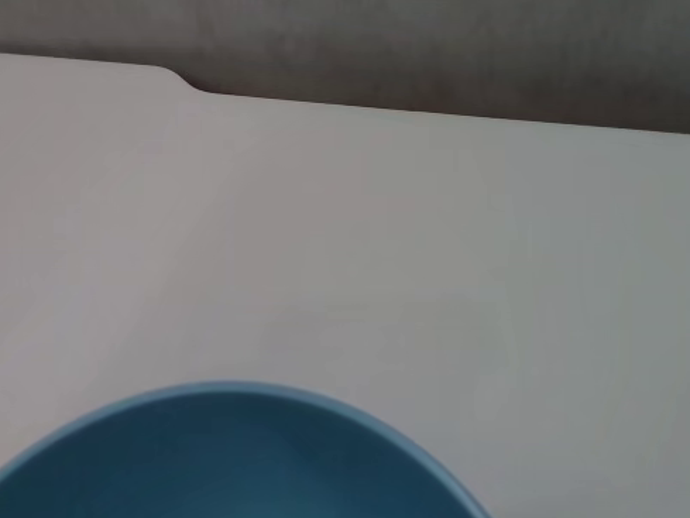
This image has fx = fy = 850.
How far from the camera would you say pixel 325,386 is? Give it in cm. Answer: 39.5 cm from the camera.
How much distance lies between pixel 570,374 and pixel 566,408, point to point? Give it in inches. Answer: About 0.7 in apart.
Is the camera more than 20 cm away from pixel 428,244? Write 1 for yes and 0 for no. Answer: 1
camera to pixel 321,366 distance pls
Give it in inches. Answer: 15.9 in or so.
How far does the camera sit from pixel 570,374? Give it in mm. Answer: About 377 mm from the camera.
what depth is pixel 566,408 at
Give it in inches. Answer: Looks like 14.4 in.
